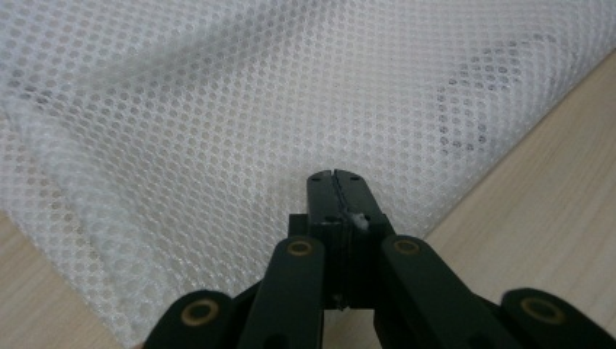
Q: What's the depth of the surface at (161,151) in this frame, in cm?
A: Estimated at 14.0 cm.
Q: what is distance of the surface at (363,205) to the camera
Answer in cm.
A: The depth is 8.3 cm.
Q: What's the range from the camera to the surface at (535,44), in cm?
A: I'd estimate 15.1 cm.
